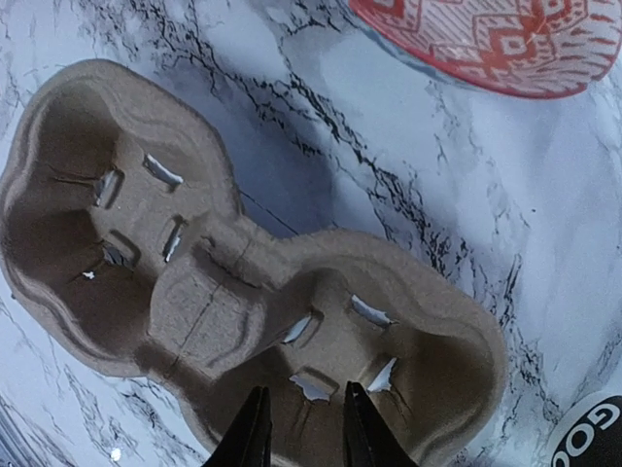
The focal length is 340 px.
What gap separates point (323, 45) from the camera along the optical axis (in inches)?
4.92

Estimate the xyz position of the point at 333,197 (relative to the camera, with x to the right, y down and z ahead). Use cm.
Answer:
(1.2, -1.3, 13.3)

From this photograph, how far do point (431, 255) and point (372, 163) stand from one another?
0.045 m

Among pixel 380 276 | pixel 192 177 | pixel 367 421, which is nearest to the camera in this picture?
pixel 367 421

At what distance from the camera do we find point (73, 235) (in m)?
0.128

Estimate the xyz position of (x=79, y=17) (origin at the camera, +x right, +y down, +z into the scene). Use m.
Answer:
(-0.123, -0.117, 0.129)

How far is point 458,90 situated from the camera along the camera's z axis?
12.3 centimetres

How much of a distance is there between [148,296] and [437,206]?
131mm

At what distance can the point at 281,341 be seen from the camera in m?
0.139

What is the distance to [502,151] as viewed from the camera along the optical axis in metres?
0.125

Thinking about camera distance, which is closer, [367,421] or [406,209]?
[367,421]

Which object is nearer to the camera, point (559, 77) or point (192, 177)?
point (559, 77)

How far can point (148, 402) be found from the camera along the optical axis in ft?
0.503

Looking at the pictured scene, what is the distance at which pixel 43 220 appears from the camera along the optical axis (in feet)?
0.371

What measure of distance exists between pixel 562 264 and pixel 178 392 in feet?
0.577

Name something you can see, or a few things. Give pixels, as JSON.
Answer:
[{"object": "takeout coffee", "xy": [591, 438]}]

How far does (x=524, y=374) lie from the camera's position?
0.137 metres

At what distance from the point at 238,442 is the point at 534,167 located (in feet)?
0.503
